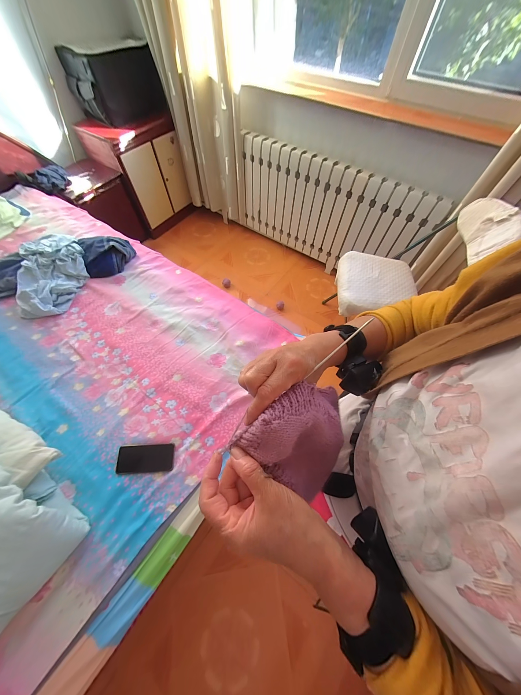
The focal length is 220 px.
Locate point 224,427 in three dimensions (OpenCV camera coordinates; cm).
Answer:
(-12.0, 26.3, 73.3)

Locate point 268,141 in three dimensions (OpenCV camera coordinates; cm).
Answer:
(4.6, -125.9, 136.6)

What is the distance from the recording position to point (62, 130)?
1.638 metres

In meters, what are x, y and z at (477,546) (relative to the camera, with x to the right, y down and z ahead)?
(0.138, 0.126, 0.142)

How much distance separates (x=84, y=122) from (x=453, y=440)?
8.766 feet

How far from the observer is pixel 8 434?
1.950ft

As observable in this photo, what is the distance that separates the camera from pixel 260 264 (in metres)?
1.756

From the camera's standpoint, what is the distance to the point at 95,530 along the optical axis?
0.594 metres

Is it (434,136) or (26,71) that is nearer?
(434,136)

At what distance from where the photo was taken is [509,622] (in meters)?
0.123

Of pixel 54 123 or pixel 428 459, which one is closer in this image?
pixel 428 459

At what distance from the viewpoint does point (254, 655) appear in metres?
0.836

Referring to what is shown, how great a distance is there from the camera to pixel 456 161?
3.656 ft

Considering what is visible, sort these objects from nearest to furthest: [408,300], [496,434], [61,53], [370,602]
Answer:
1. [496,434]
2. [370,602]
3. [408,300]
4. [61,53]

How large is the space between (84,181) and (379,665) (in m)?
2.525

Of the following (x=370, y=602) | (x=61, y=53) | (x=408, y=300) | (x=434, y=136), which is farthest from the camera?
(x=61, y=53)

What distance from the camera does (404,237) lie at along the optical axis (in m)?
1.230

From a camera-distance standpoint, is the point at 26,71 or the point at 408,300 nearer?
the point at 408,300

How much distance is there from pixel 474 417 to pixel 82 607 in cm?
89.0

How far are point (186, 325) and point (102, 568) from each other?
73.5 centimetres

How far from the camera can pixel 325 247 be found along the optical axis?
1577 mm

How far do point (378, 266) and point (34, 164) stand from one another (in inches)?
90.28

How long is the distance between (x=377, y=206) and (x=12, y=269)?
180.5 centimetres
